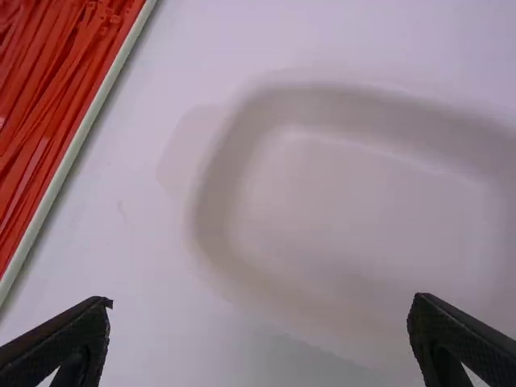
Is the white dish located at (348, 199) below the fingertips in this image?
No.

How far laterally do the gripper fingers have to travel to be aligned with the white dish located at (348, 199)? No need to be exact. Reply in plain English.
Close to 2 in right.

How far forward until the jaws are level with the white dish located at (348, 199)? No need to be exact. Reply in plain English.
4 in in the pointing direction.

